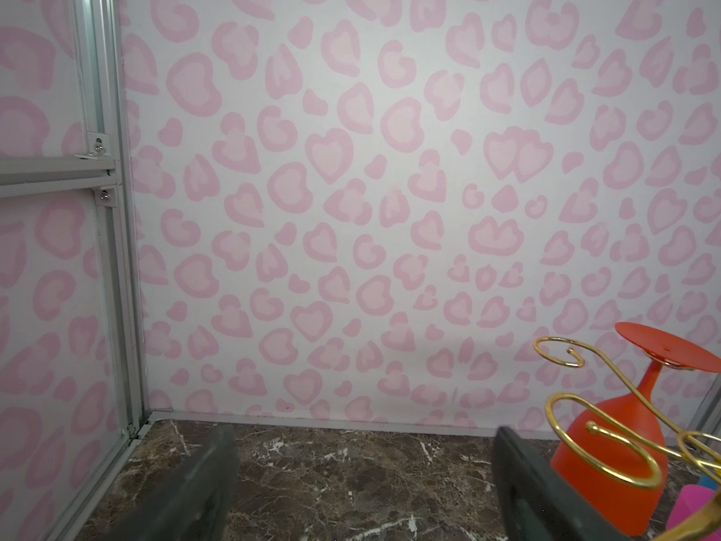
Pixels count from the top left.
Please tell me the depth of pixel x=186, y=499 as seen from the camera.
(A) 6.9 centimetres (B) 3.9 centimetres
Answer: A
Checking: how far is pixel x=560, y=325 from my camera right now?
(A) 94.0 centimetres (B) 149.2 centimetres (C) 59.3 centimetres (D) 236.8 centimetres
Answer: C
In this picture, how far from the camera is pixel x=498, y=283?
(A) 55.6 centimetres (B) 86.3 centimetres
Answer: A
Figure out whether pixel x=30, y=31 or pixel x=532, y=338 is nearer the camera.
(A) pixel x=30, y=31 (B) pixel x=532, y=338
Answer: A
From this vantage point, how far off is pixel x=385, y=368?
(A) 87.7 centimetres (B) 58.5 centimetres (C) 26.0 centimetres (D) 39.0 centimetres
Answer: B
